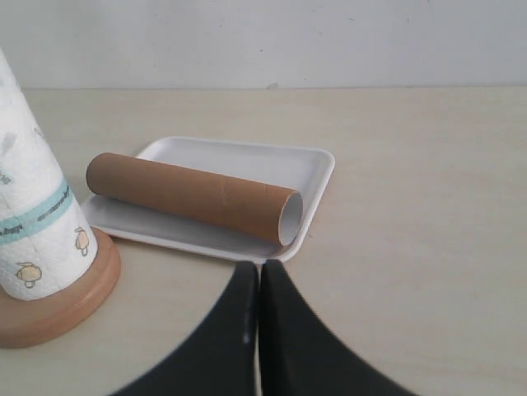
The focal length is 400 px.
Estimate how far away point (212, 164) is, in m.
0.527
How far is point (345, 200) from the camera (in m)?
0.436
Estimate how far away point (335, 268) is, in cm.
35.9
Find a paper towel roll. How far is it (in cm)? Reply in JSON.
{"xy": [48, 243], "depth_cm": 32.9}
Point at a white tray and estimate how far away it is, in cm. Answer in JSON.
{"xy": [299, 168], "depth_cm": 49.3}
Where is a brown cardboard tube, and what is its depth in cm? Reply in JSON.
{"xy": [258, 209], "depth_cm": 35.7}
